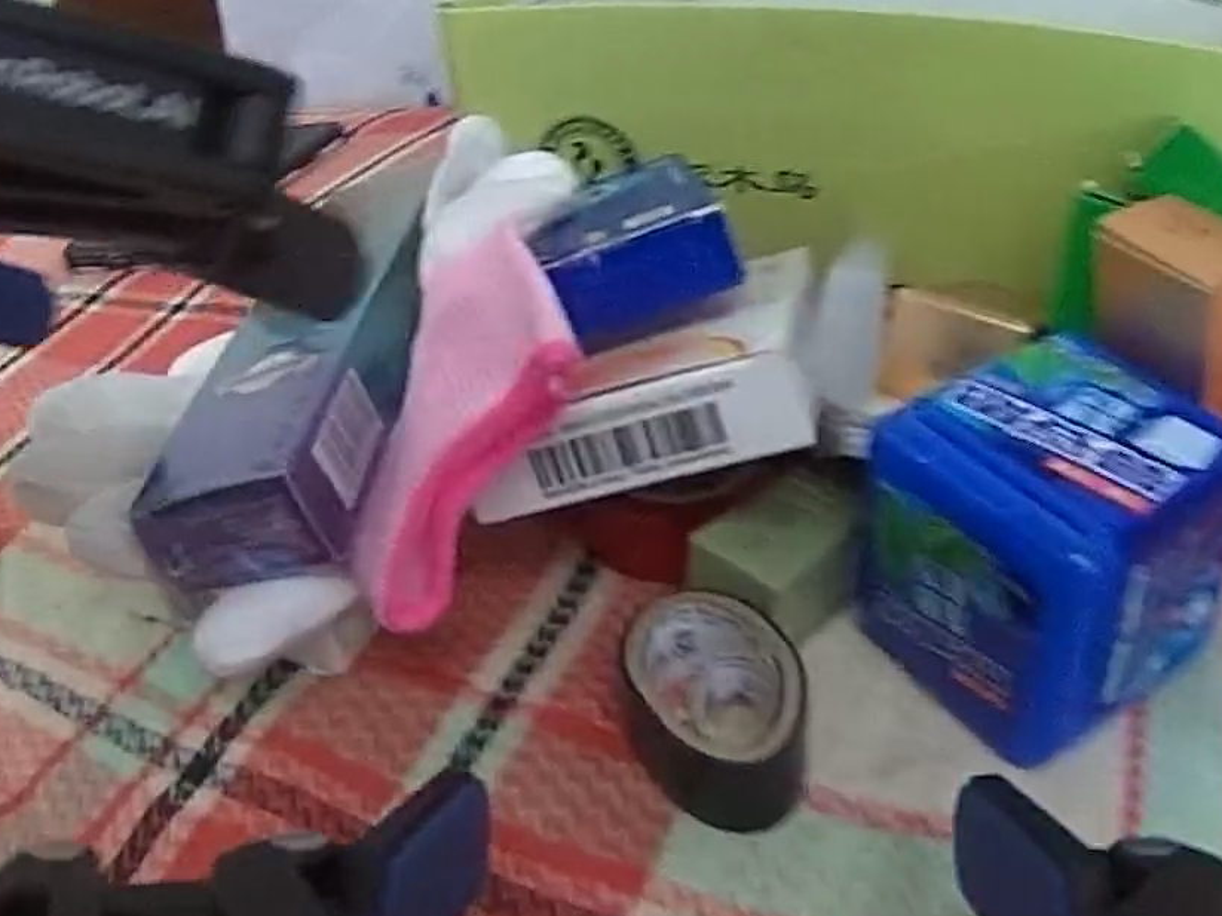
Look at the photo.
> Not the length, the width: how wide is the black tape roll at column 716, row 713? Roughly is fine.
The width of the black tape roll at column 716, row 713 is 3 centimetres.
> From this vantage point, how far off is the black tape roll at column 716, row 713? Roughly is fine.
The z-distance from the camera to the black tape roll at column 716, row 713 is 18 centimetres.
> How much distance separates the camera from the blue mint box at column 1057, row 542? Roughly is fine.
The depth of the blue mint box at column 1057, row 542 is 17 centimetres.
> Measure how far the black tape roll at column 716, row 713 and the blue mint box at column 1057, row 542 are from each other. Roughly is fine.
The 3D distance between the black tape roll at column 716, row 713 and the blue mint box at column 1057, row 542 comes to 6 centimetres.
